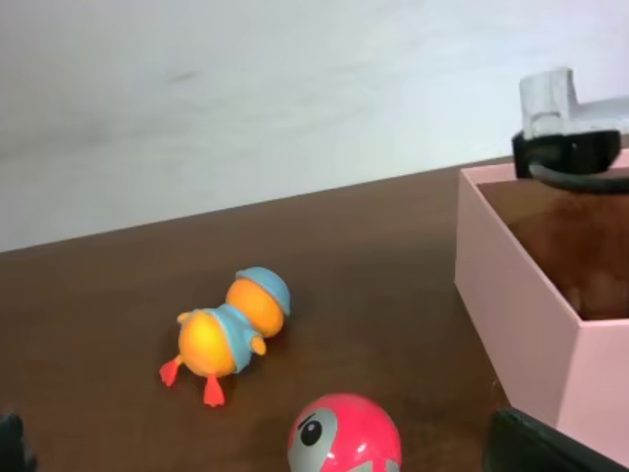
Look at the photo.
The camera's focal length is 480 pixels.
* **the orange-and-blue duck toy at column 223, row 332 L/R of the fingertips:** Left.
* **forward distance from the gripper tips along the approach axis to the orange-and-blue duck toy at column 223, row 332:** 0.210 metres.
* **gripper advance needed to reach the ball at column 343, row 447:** 0.094 metres.
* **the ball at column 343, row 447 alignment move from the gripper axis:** 0.039 metres right, 0.103 metres down.
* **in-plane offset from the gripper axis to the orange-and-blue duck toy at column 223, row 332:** 0.028 metres left, 0.117 metres down.
